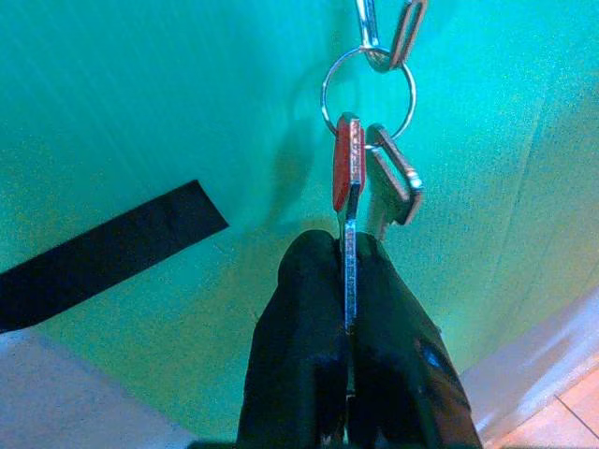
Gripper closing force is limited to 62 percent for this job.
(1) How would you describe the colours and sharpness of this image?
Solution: The colours are heavily saturated and the picture looks grainy and a little soft.
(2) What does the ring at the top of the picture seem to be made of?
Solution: Shiny metal
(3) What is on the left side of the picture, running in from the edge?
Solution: A black strip
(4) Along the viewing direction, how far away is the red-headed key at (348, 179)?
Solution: Close to 7.7 cm.
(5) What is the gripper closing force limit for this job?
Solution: The gripper closing force is limited to 62 percent.
